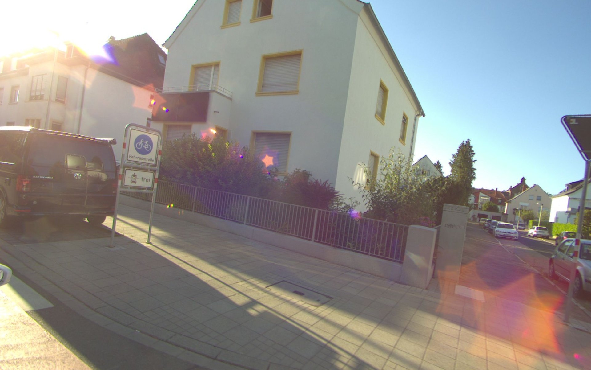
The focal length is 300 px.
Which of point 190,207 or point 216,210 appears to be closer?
point 216,210

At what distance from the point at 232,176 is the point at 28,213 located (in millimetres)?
4574

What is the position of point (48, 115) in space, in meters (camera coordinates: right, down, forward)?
(-16.02, -4.82, 19.58)

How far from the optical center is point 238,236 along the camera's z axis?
810 cm

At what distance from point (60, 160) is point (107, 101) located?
18678mm

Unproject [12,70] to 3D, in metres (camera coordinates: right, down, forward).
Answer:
(-26.98, -11.15, 28.81)

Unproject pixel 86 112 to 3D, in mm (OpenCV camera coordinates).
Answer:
(-14112, -5235, 20420)

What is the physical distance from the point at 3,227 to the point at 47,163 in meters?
1.47

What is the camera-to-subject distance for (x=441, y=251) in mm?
6907

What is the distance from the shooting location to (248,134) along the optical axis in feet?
39.9

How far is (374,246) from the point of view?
653 cm

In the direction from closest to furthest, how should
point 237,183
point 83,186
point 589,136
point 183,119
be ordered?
point 589,136 → point 83,186 → point 237,183 → point 183,119

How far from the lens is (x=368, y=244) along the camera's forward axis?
672 cm

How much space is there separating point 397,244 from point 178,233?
5210mm

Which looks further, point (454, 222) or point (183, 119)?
point (183, 119)

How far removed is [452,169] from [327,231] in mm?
57244

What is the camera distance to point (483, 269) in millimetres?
9405

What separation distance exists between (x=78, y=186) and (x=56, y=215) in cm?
68

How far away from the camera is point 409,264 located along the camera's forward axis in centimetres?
588

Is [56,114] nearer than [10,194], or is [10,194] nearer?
[10,194]

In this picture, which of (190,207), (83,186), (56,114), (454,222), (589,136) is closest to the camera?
(589,136)

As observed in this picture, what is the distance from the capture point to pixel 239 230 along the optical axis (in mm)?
8144

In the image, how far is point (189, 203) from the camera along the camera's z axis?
30.9ft
